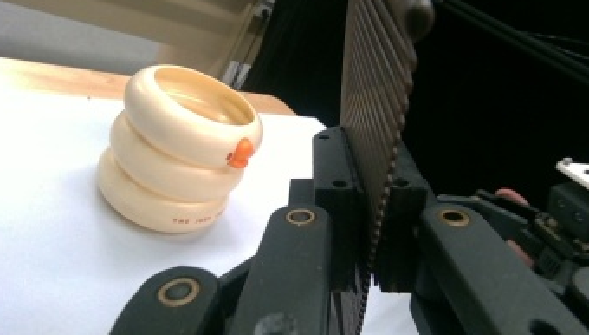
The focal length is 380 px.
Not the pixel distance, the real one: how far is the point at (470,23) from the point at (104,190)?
116.0 cm.
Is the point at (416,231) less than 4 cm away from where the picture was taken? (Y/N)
N.
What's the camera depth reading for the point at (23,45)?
150.0 cm.
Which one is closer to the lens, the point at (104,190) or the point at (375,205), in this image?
The point at (375,205).
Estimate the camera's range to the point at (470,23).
110.5 cm.
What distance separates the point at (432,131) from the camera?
122.4 cm.
